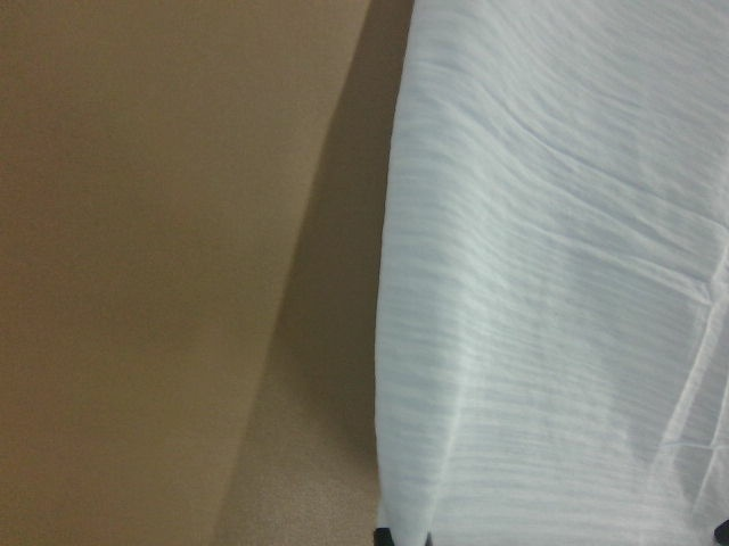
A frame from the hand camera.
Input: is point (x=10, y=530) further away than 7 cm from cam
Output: yes
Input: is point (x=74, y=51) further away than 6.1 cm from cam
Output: yes
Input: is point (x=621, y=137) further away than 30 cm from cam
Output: no
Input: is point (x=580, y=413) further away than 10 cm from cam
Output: yes
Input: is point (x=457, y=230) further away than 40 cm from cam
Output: no
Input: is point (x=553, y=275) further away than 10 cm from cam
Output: yes
